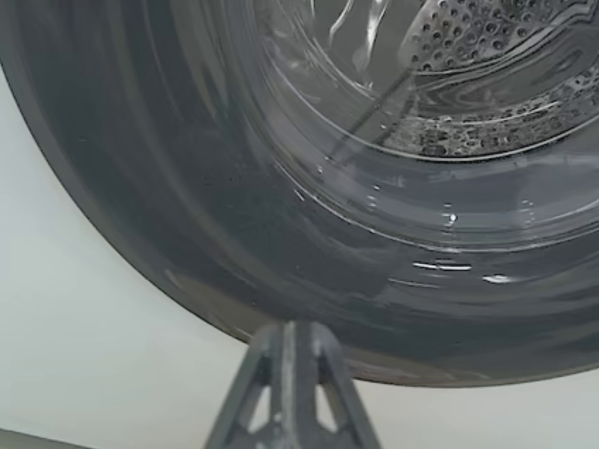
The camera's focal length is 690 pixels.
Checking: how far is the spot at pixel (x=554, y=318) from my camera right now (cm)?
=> 45.5 centimetres.
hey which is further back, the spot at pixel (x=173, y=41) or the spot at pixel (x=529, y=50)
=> The spot at pixel (x=529, y=50).
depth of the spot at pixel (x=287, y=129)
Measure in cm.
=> 41.5 centimetres.
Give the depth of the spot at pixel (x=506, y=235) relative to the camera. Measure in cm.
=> 44.9 centimetres.
